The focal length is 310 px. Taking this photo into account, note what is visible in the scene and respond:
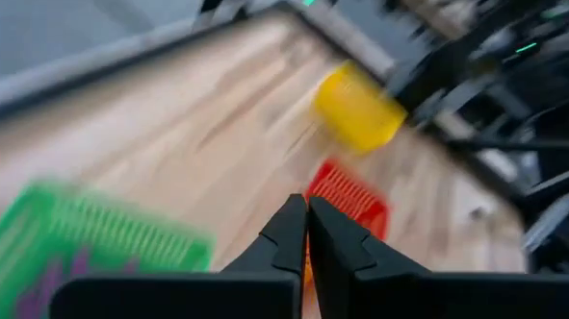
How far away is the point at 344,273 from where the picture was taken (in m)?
0.07

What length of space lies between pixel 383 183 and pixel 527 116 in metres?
1.85

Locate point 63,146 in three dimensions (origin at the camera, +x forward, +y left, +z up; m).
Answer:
(0.311, 0.225, 0.013)

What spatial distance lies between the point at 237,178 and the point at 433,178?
42.3 cm

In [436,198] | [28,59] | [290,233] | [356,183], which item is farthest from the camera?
[28,59]

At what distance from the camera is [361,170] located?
0.53m

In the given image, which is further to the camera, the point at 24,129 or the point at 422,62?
the point at 422,62

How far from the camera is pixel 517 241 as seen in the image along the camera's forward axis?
64.3 cm

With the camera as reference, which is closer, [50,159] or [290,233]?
[290,233]

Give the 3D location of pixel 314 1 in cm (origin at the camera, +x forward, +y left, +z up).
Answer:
(79.3, -7.6, 40.5)

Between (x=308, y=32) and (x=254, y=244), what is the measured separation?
719 millimetres

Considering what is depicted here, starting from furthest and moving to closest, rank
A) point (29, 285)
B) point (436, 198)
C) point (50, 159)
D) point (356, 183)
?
1. point (436, 198)
2. point (356, 183)
3. point (50, 159)
4. point (29, 285)

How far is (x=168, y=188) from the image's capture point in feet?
1.12

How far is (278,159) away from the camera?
0.45 m

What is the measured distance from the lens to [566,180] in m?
0.64

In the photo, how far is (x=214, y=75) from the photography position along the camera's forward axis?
1.576 ft

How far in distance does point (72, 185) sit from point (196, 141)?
0.14 metres

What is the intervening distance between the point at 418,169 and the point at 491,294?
2.044 ft

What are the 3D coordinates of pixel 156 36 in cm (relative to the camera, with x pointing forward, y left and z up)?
(45.0, 18.7, 18.1)

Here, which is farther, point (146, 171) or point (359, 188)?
point (359, 188)

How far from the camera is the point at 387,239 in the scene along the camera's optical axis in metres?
0.47

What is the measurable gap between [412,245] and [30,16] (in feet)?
5.80

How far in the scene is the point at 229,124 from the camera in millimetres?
440
